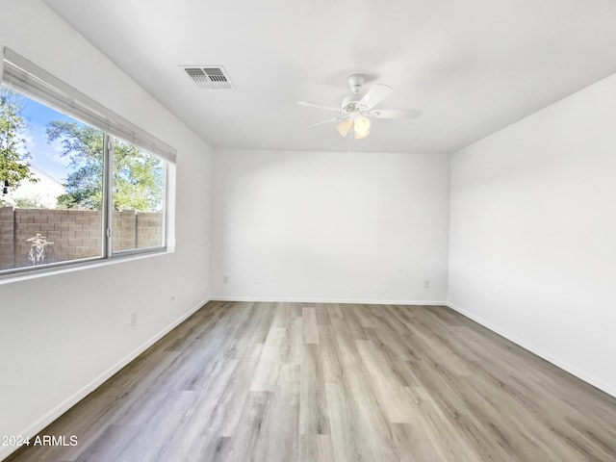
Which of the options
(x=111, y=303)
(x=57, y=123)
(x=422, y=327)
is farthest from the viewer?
(x=422, y=327)

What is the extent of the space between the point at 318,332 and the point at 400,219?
7.87 feet

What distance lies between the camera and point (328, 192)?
4.61 m

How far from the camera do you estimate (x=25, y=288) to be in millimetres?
1540

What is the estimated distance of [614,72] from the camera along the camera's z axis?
7.16ft

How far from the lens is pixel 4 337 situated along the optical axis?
1.43 m

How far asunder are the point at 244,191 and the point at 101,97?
2568 millimetres

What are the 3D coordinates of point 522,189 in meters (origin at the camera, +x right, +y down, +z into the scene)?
(2.44, -0.48, 3.14)

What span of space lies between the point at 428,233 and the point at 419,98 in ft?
8.38

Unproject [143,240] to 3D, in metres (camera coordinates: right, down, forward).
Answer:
(-1.73, 0.10, 2.92)

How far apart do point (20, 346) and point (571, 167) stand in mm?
4334

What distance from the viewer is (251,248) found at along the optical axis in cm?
457

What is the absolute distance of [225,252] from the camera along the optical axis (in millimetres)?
4566

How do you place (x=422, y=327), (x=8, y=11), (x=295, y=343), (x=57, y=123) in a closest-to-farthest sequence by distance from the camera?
1. (x=8, y=11)
2. (x=57, y=123)
3. (x=295, y=343)
4. (x=422, y=327)

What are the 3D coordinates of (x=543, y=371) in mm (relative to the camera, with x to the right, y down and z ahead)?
(2154, 1282, 2527)

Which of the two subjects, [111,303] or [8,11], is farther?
[111,303]

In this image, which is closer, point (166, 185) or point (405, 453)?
point (405, 453)

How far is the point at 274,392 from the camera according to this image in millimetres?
2076

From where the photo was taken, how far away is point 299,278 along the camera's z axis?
458 centimetres

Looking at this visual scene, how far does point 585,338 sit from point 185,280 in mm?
4233

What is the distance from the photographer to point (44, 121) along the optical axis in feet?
5.73

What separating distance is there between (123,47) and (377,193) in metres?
3.69

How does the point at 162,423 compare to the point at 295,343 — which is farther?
the point at 295,343
